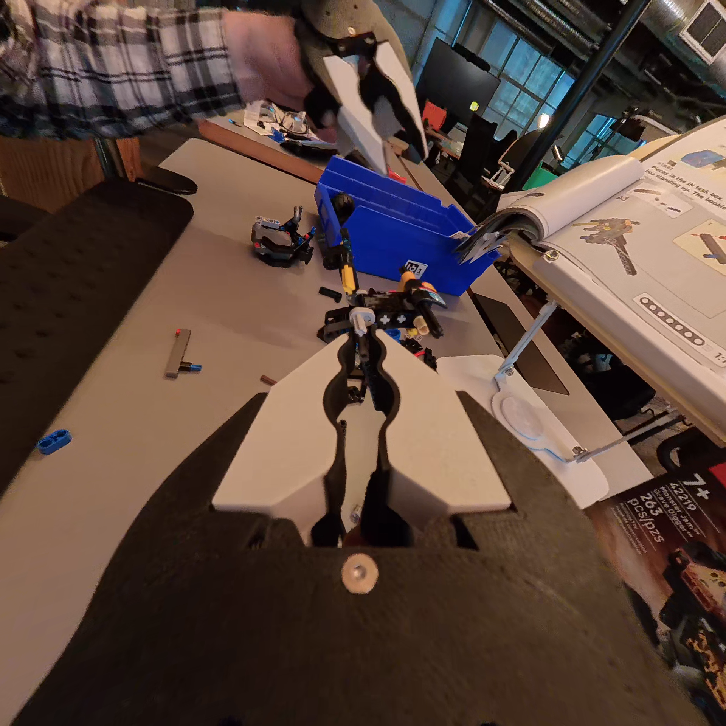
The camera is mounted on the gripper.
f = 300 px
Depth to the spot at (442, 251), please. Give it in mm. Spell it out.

five hundred three millimetres

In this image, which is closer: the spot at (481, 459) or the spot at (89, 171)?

the spot at (481, 459)

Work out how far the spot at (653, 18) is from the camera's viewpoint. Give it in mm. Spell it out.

three thousand five hundred sixty-one millimetres

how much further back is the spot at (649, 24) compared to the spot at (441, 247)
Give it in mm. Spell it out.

three thousand one hundred sixty millimetres

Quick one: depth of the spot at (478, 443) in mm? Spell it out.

seventy-seven millimetres

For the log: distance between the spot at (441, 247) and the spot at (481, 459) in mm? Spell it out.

four hundred eighty-two millimetres

